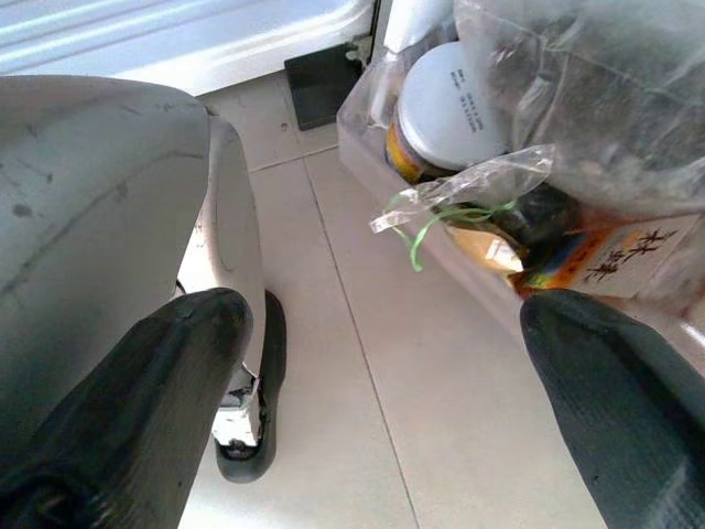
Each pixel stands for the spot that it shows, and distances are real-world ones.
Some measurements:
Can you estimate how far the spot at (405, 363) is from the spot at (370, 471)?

It comes to 135 millimeters.

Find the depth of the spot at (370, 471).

It's about 534 millimeters away.

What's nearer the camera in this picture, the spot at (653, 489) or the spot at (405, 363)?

I'd say the spot at (653, 489).

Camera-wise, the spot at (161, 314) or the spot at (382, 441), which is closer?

It's the spot at (161, 314).

